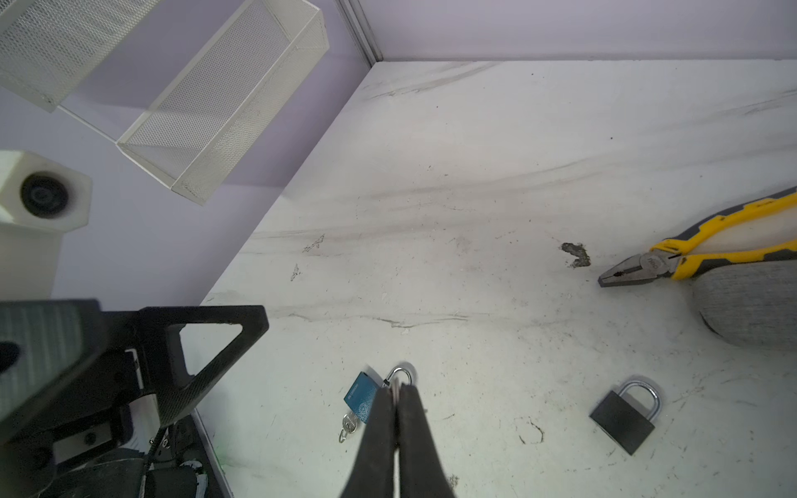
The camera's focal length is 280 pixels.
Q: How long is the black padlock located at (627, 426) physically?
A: 2.1in.
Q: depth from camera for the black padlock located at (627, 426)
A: 8.5in.
